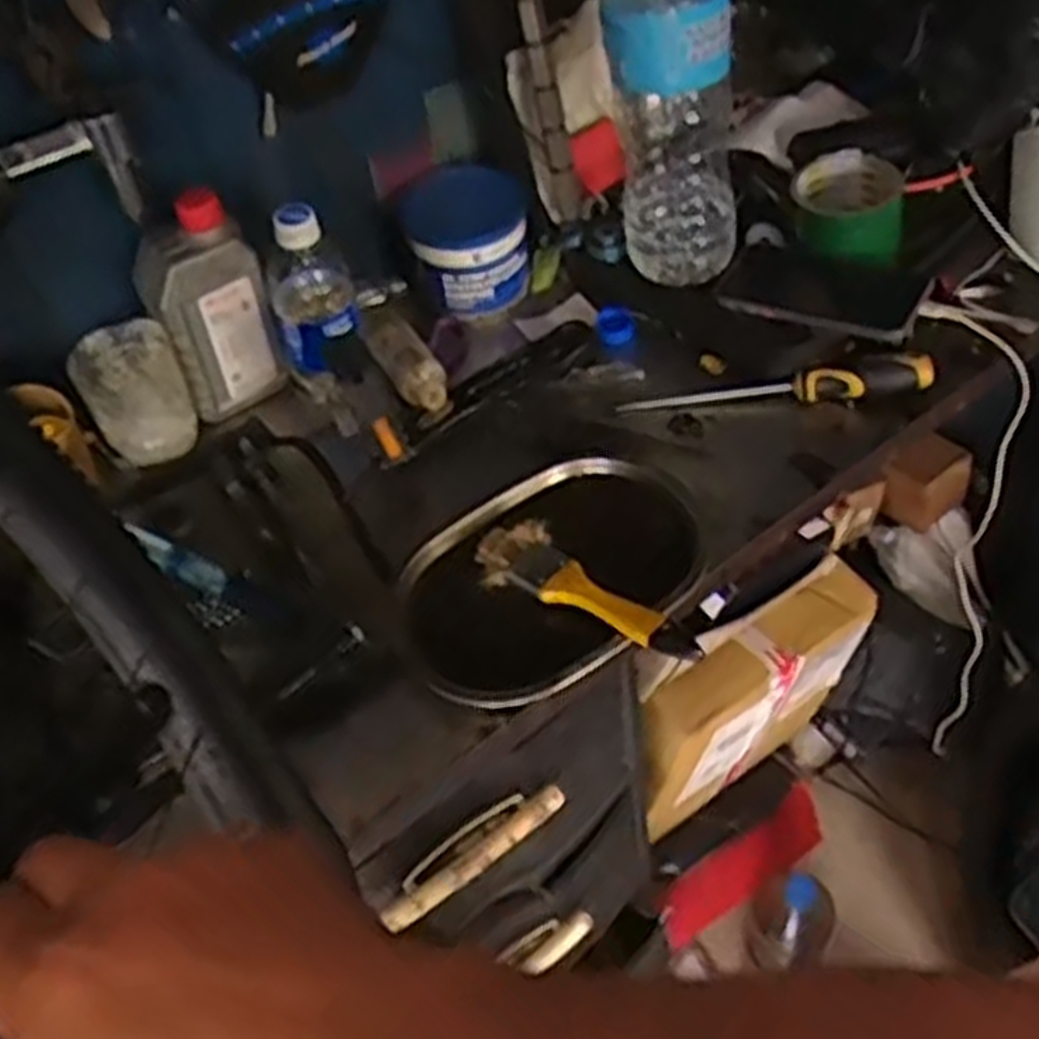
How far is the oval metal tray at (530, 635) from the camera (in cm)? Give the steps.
Opposite edges: (420, 666), (684, 503)
Real size across the view ≈ 20.8 cm
Size in the image = sqrt((684 - 420)^2 + (666 - 503)^2) = 310 px
Focal length ≈ 1120 px
Depth = focal length * real size / size in the image = 1120 * 20.8 / 310 = 75.1 cm
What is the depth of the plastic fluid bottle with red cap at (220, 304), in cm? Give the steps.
Opposite edges: (177, 197), (275, 393)
Real size across the view ≈ 16.6 cm
Size in the image = sqrt((275 - 177)^2 + (393 - 197)^2) = 219 px
Depth = focal length * real size / size in the image = 1120 * 16.6 / 219 = 84.9 cm
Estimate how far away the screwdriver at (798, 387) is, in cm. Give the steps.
Opposite edges: (620, 413), (929, 357)
Real size across the view ≈ 23.9 cm
Size in the image = sqrt((929 - 620)^2 + (413 - 357)^2) = 314 px
Depth = focal length * real size / size in the image = 1120 * 23.9 / 314 = 85.2 cm
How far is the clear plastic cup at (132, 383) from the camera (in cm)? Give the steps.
Opposite edges: (106, 326), (161, 464)
Real size across the view ≈ 11.1 cm
Size in the image = sqrt((161 - 106)^2 + (464 - 326)^2) = 149 px
Depth = focal length * real size / size in the image = 1120 * 11.1 / 149 = 83.4 cm
